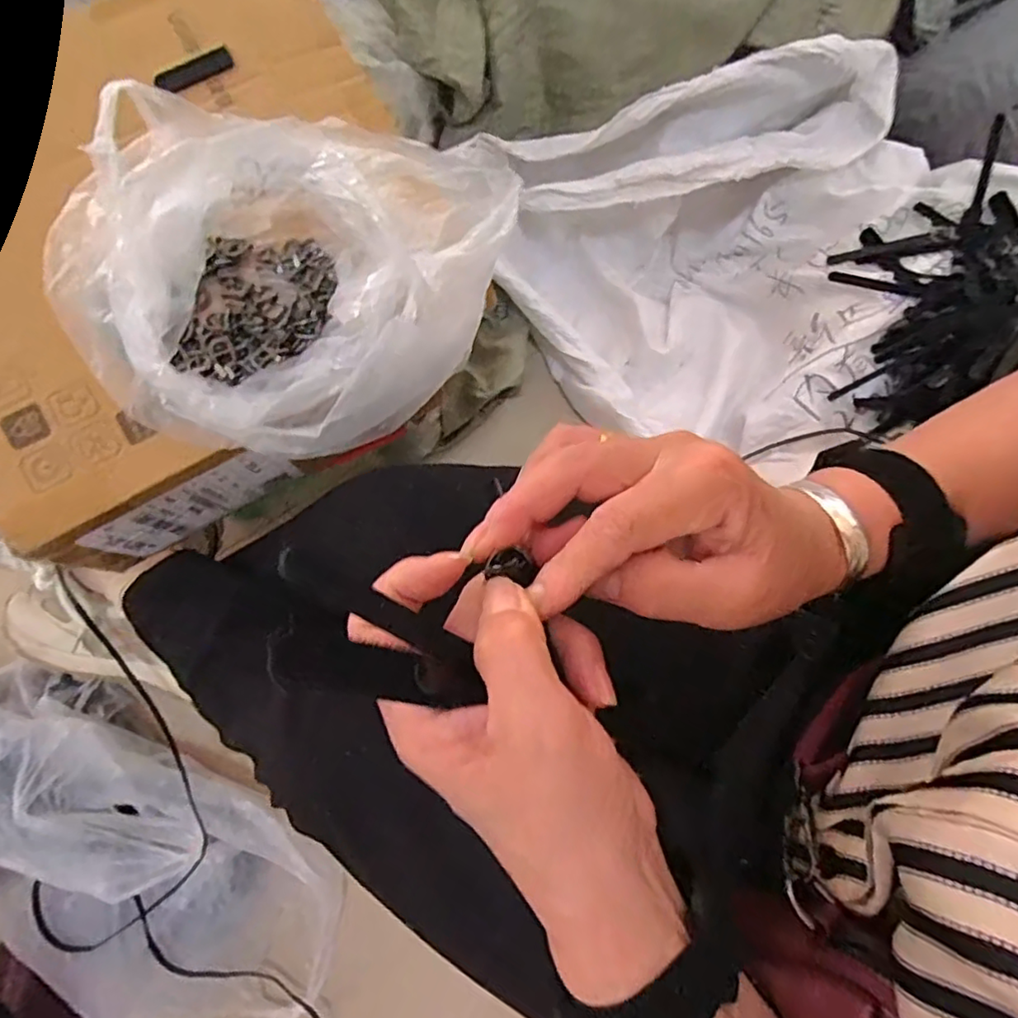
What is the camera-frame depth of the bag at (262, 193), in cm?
38.6
